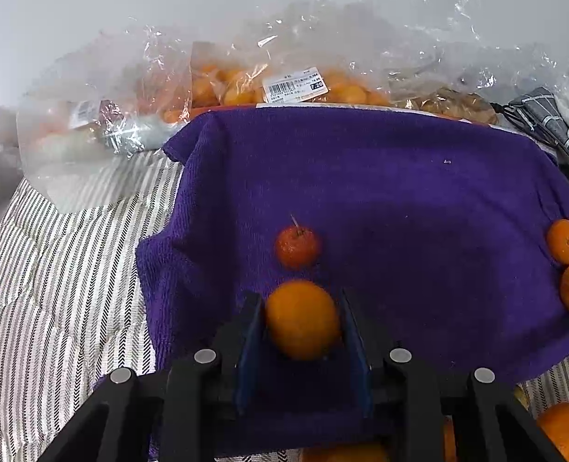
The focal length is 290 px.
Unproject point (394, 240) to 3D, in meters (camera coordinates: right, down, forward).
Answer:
(0.067, 0.006, 0.166)

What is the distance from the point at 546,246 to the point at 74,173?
0.42 meters

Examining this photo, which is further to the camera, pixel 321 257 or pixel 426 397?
pixel 321 257

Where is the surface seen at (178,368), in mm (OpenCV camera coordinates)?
(-30, 38, 70)

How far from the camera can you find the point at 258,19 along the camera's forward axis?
24.5 centimetres

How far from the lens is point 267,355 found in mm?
122

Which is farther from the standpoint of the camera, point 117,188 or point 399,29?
point 399,29

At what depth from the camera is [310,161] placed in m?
0.21

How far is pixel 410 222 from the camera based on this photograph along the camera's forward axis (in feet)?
0.57

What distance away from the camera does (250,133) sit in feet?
0.66

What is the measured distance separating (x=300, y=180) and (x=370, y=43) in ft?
0.62

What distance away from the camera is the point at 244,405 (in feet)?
0.22

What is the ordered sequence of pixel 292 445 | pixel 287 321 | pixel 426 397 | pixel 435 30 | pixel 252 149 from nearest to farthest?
pixel 426 397, pixel 292 445, pixel 287 321, pixel 252 149, pixel 435 30

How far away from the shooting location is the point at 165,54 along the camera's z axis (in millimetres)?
214

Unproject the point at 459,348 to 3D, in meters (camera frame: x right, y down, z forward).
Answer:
(0.093, 0.064, 0.122)

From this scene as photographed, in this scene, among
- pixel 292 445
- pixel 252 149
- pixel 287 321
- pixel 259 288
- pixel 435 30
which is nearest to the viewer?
pixel 292 445

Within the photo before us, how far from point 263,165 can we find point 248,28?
0.18 meters

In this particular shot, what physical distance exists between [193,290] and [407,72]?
28.8cm

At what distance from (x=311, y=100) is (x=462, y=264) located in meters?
0.19

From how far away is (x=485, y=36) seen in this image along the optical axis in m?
0.22

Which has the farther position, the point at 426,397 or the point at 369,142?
the point at 369,142

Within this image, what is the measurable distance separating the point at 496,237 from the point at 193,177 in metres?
0.21

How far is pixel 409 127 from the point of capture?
21.1cm
